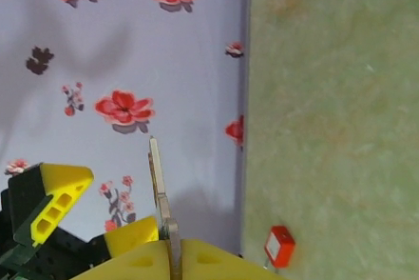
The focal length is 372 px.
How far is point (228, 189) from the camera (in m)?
0.781
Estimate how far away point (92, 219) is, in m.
0.715
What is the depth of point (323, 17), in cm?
49.0
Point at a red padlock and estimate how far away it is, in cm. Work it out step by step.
Location: (278, 247)
Opposite edges: (265, 242), (294, 252)
Span in the image = √((294 - 265)² + (252 - 242)²) = 31 px
True span ≈ 4.4 cm
Distance from the camera = focal length × true span / span in the image = 372 × 4.4 / 31 = 52.8 cm
